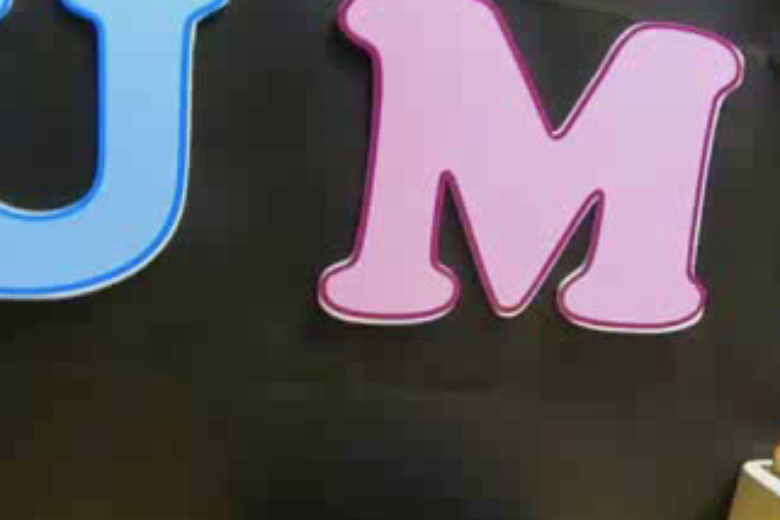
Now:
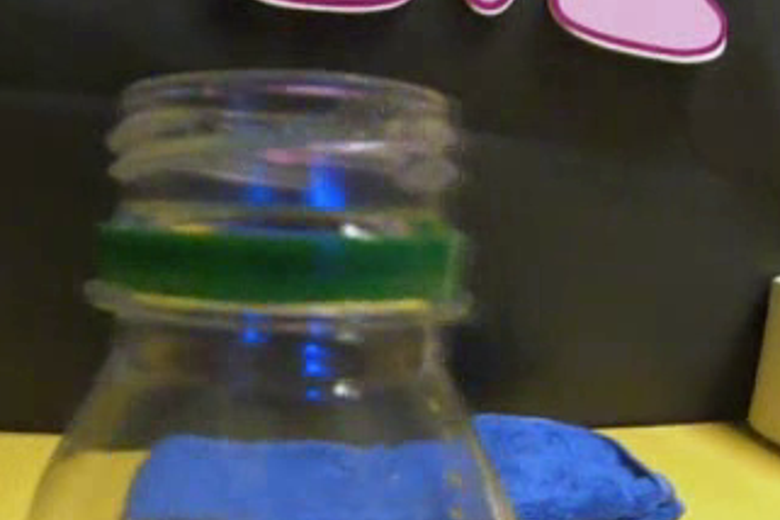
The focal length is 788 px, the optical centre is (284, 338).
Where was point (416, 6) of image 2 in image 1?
[454, 314]
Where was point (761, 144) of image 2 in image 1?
[736, 370]
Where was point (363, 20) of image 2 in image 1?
[414, 326]
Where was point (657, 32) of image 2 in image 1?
[645, 313]
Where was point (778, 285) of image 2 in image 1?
[745, 471]
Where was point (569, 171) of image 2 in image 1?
[565, 412]
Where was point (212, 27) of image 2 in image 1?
[306, 328]
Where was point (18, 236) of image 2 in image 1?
[167, 458]
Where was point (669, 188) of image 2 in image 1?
[646, 415]
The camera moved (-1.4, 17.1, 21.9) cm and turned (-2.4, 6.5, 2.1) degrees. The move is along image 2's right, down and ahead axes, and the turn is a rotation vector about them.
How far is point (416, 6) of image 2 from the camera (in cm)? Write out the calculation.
In image 1: (454, 314)
Lens distortion: too large to triangulate
Depth by eye: about 44.0 cm
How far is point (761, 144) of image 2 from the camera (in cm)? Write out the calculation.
In image 1: (736, 370)
Lens distortion: too large to triangulate
Depth by eye: about 52.5 cm
